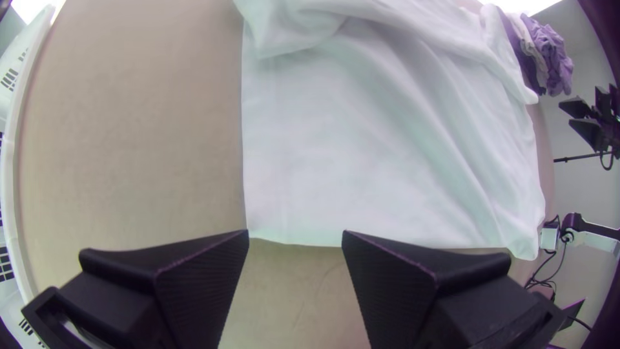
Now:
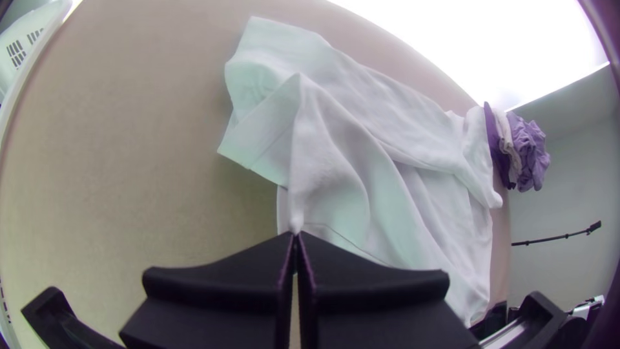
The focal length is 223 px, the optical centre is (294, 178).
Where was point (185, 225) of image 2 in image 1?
[214, 124]
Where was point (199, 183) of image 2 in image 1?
[222, 81]
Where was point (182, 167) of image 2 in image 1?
[201, 71]
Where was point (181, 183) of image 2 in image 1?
[202, 86]
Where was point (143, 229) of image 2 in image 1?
[167, 144]
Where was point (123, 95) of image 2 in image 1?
[129, 37]
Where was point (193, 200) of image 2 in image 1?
[218, 98]
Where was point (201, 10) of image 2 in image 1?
out of view
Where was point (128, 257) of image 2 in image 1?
[155, 180]
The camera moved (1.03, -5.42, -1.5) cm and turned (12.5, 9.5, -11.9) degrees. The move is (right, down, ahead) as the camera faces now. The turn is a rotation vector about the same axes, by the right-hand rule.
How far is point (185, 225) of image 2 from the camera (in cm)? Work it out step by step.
Same point in image 1: (214, 124)
Lens distortion: too large to triangulate
Depth by eye ≈ 15.2 cm
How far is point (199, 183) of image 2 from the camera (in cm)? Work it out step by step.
Same point in image 1: (222, 81)
Lens distortion: too large to triangulate
Depth by eye ≈ 16.3 cm
